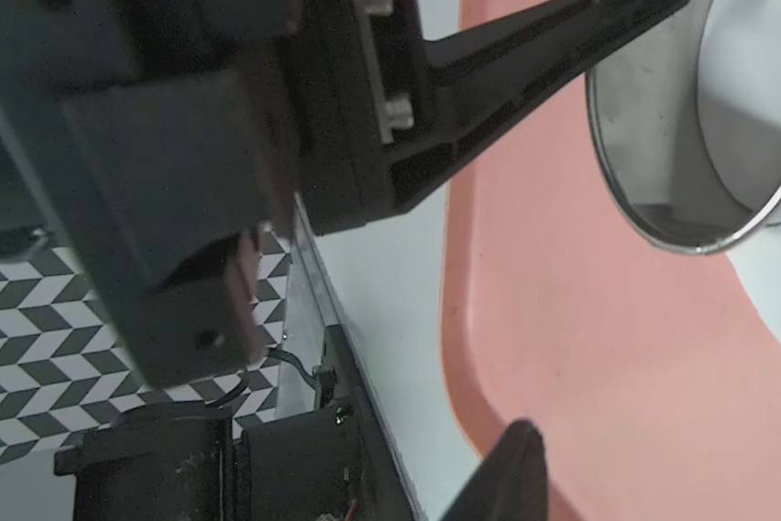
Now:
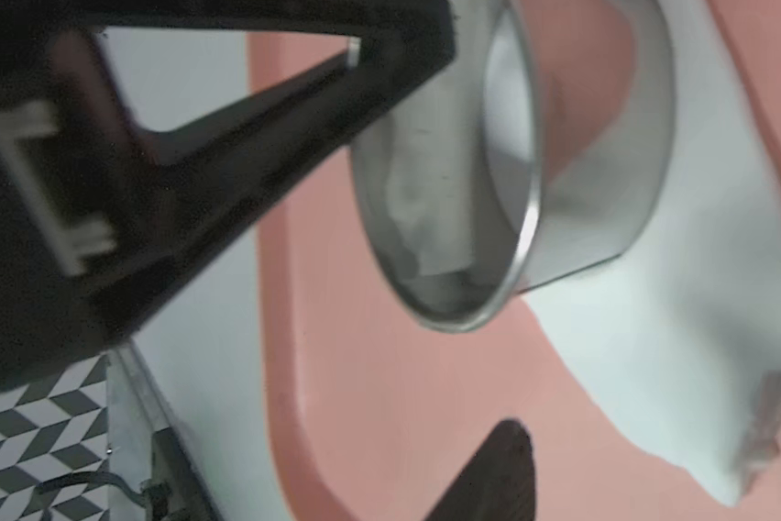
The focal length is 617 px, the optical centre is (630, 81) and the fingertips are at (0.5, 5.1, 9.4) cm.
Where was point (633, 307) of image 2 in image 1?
out of view
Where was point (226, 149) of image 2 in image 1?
[490, 60]
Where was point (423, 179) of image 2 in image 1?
[641, 114]
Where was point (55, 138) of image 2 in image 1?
[385, 20]
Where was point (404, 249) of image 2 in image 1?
[615, 178]
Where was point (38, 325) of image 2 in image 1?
[350, 182]
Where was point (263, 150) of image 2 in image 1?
[521, 64]
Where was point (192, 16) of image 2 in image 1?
out of view
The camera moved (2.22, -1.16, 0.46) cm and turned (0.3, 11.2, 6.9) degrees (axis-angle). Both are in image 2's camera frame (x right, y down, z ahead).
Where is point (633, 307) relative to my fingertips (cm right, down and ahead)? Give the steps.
In image 1: out of view, so can't triangulate
Depth ≈ 12.5 cm
Right of the camera ≈ 0.0 cm
Down from the camera ≈ 4.3 cm
From the fingertips = (right, down, depth) - fingertips = (0.0, 4.3, 12.5) - (0.5, 5.1, 9.4) = (-0.5, -0.8, 3.1) cm
Would the fingertips close on that exact spot? no
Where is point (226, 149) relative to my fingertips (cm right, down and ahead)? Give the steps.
In image 1: (490, 60)
Lens distortion: small
With the camera's turn undone = (490, 60) rotated by (-0.3, -11.2, -6.9) degrees = (354, 88)
Disparity in x = 354 - 226 = 128 px
Pixels from centre = 354 - 630 = -276 px
Depth = (focal length × move right - pixels from centre × move ahead) / disparity = (617 × 2.22 - (-276) × 0.46) / 128 = (1369.74 - (-126.96)) / 128 = 1496.7 / 128 = 11.7 cm
Right of the camera = (x - centre x) × depth / focal length = (226 - 630) × 11.7 / 617 = -7.7 cm
Down from the camera = (y - centre y) × depth / focal length = (149 - 81) × 11.7 / 617 = 1.3 cm
From the fingertips = (right, down, depth) - fingertips = (-7.7, 1.3, 11.7) - (0.5, 5.1, 9.4) = (-8.2, -3.8, 2.3) cm
Would the fingertips close on that exact spot? no
